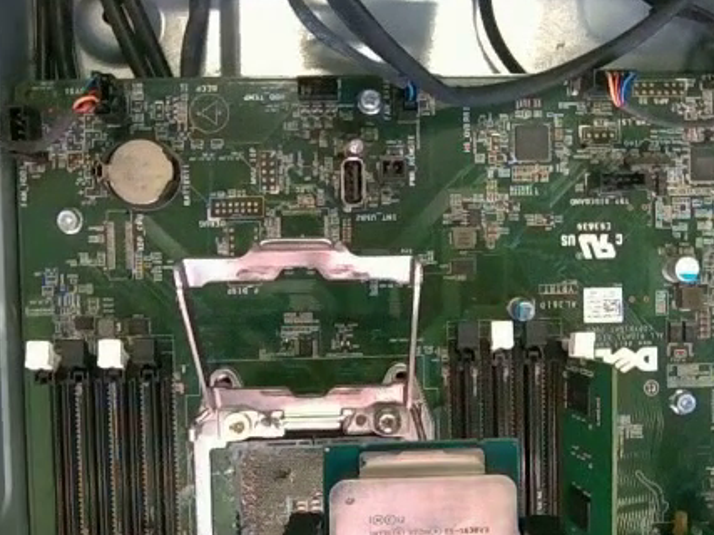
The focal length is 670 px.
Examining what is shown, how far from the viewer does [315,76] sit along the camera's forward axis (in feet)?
0.68

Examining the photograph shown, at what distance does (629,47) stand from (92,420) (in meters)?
0.20

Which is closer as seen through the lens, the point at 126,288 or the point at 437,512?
the point at 437,512

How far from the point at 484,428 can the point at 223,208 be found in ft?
0.35

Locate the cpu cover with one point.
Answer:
[300, 263]

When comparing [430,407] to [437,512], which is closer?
[437,512]

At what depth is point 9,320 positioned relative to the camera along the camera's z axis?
20.6cm

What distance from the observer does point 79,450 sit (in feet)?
0.68

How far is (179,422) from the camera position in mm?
210

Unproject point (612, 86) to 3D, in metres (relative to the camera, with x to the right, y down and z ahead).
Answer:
(0.076, -0.054, 0.193)

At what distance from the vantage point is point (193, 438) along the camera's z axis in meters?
0.21

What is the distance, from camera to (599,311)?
21.1 centimetres

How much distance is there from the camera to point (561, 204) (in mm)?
212

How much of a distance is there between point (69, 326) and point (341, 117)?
108 mm

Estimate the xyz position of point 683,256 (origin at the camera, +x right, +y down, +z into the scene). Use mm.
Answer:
(104, -3, 207)

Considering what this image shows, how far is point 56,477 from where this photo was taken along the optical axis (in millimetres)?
209

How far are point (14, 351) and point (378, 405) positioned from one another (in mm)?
114

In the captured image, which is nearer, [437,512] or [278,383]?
[437,512]
